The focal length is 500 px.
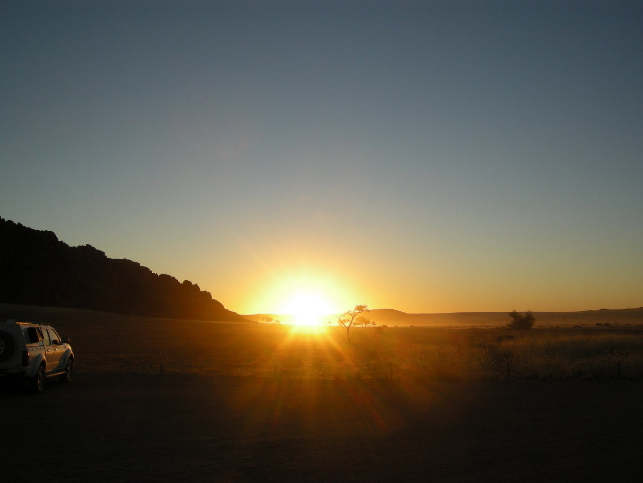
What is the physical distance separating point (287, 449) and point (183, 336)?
54429mm

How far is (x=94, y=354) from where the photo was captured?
3222 cm

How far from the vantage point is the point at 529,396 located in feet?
50.9

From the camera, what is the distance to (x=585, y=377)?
20.7 m

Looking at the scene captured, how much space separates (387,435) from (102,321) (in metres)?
68.8

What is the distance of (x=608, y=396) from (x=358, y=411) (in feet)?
27.6

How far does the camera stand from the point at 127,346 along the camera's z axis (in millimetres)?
40938

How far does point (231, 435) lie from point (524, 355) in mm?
23345

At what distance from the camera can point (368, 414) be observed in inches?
496

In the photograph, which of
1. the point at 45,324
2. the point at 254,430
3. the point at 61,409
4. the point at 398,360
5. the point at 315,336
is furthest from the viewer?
the point at 315,336

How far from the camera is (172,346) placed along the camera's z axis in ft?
144

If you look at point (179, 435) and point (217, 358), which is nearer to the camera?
point (179, 435)

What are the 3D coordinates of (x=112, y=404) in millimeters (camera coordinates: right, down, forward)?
(-5597, 4376, 13375)

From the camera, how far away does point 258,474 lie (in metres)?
7.45

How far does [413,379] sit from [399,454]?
11.7 metres

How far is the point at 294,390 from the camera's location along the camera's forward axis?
16.6 metres

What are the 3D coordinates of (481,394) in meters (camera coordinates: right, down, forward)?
(5.20, 4.95, 16.19)

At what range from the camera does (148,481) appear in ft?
23.1

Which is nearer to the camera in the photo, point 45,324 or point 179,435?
point 179,435

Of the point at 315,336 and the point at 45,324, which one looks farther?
the point at 315,336

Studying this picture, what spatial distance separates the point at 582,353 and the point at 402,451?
26.2 metres

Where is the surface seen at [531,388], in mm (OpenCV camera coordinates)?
(7322, 5139, 17422)

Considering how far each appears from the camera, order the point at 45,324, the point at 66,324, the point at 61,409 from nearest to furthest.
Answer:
the point at 61,409
the point at 45,324
the point at 66,324
